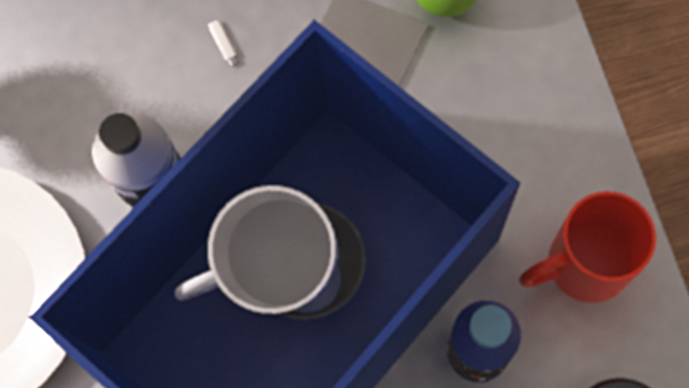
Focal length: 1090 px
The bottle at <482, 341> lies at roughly 796 mm from the camera.
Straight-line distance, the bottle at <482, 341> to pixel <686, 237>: 869 mm.
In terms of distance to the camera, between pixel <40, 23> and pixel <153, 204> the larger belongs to pixel <40, 23>.
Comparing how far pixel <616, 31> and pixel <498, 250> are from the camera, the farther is pixel <616, 31>.
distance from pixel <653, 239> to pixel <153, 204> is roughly 386 mm
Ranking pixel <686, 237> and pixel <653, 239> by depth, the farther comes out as pixel <686, 237>.
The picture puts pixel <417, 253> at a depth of 944 mm.
